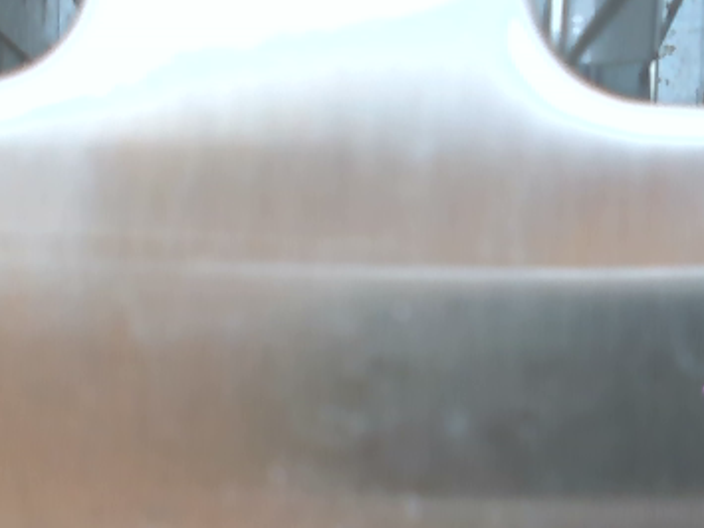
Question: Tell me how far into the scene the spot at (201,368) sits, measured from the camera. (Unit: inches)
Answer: 2.0in

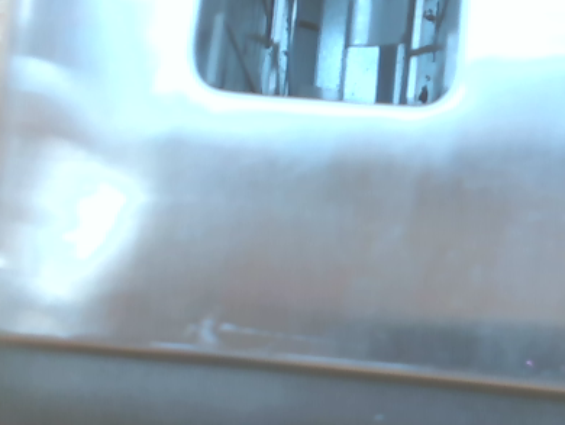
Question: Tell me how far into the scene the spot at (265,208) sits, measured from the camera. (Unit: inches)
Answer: 4.7in

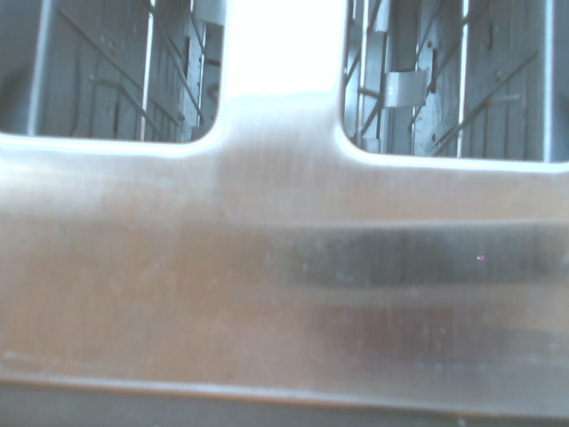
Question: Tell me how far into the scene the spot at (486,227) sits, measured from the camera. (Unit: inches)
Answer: 3.1in

